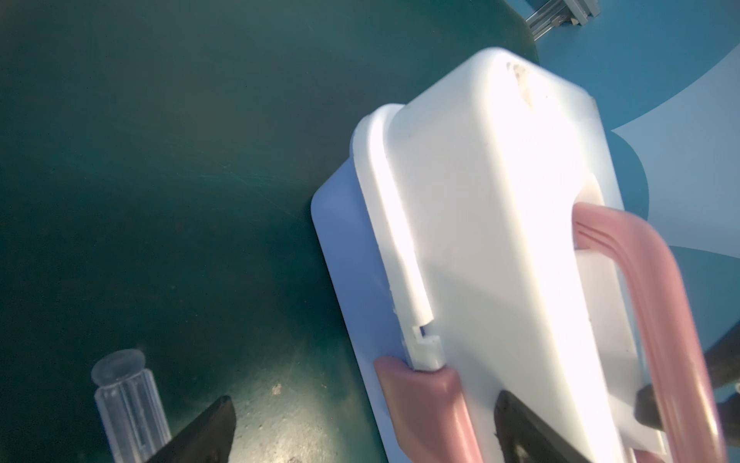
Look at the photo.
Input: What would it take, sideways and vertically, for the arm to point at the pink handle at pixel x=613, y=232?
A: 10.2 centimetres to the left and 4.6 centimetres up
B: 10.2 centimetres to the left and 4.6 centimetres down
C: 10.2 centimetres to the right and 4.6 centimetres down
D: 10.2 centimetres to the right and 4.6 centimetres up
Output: D: 10.2 centimetres to the right and 4.6 centimetres up
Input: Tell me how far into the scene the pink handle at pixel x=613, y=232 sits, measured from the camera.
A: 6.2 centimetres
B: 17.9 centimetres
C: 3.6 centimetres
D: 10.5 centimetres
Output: D: 10.5 centimetres
